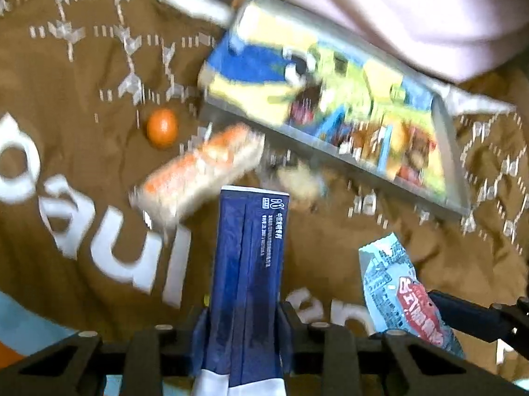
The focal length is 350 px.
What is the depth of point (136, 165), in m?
0.283
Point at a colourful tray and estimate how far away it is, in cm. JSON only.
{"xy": [333, 100], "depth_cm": 42.1}
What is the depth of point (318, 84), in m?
0.413
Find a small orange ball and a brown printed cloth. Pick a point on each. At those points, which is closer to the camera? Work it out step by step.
Small orange ball: at (162, 128), depth ≈ 29.9 cm
Brown printed cloth: at (5, 100), depth ≈ 19.3 cm
Compare the depths: 19.3 < 29.9
Closer: brown printed cloth
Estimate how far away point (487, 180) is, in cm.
42.4
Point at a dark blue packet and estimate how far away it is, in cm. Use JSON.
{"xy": [248, 259], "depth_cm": 15.1}
